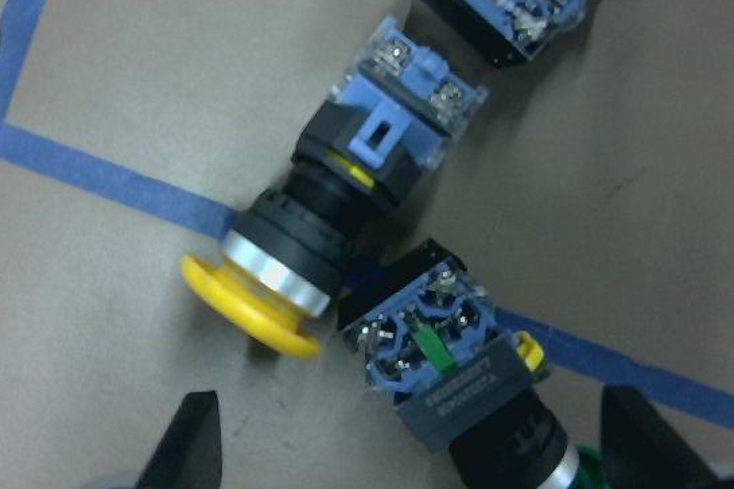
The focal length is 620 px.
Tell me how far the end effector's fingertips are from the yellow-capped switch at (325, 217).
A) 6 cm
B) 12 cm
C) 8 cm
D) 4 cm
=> A) 6 cm
